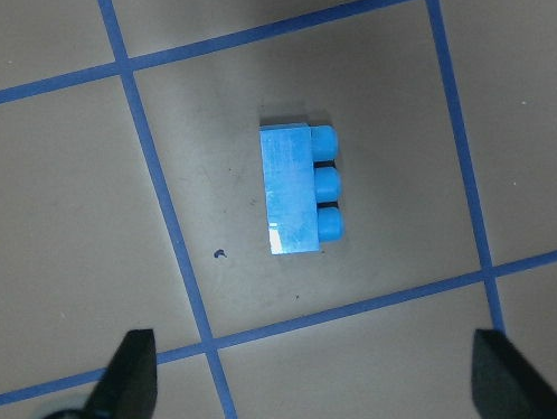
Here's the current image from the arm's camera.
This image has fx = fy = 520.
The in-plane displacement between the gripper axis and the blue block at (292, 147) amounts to 0 cm to the left and 4 cm up.
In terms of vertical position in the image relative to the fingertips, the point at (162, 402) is further down.
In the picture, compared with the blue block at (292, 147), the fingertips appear lower.
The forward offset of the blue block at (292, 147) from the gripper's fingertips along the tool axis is 21 cm.
